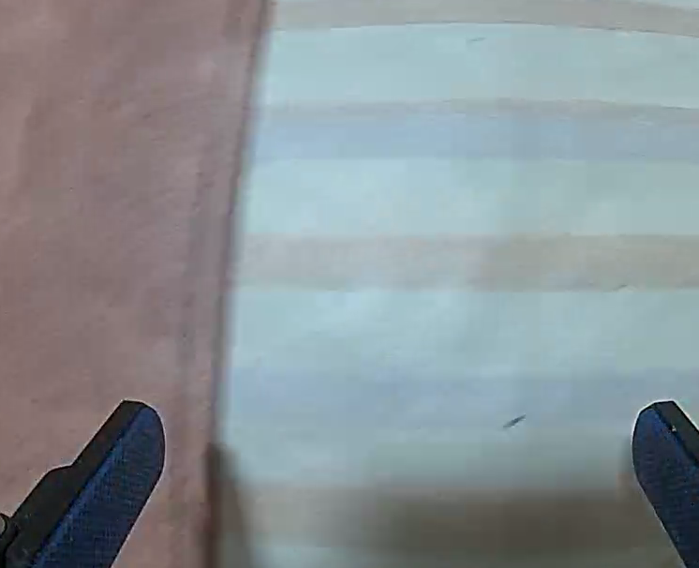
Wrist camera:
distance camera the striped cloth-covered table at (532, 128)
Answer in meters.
Depth: 0.139 meters.

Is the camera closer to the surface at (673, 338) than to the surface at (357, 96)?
Yep.

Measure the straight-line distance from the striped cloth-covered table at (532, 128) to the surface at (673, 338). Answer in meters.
Around 0.065 meters.

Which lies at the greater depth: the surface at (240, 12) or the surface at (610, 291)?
The surface at (240, 12) sits farther back.

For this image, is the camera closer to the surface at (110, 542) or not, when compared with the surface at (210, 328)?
Yep.

